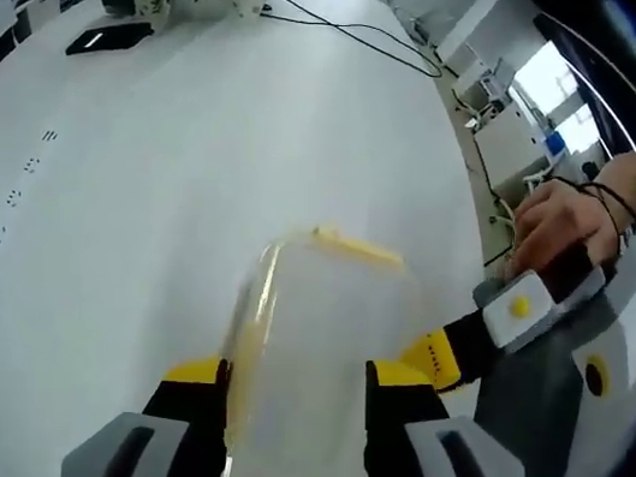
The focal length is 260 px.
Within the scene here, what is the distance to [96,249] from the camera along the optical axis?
0.482ft

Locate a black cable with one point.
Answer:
(386, 53)

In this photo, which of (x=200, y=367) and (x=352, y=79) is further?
(x=352, y=79)

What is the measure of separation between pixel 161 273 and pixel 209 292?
1.61 inches

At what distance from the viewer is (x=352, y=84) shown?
0.353m

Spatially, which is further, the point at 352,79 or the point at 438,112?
the point at 438,112

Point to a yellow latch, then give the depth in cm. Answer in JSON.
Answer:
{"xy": [360, 250], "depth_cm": 24.0}

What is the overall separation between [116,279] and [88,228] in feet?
0.180

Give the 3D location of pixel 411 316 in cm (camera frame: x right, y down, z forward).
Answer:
(9.7, 7.8, 23.9)

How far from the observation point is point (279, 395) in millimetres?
167

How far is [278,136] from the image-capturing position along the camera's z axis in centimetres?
25.3

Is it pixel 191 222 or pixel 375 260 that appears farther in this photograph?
pixel 375 260

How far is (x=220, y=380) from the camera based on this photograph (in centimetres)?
8.2

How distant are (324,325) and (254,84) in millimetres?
288

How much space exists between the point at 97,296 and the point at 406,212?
1.049 feet

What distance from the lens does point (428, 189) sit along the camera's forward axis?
322 millimetres

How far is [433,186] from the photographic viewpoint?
0.329m

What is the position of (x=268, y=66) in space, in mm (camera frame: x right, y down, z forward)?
(-65, -246, 298)

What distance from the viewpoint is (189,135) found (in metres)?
0.214

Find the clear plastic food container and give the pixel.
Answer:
[314, 368]
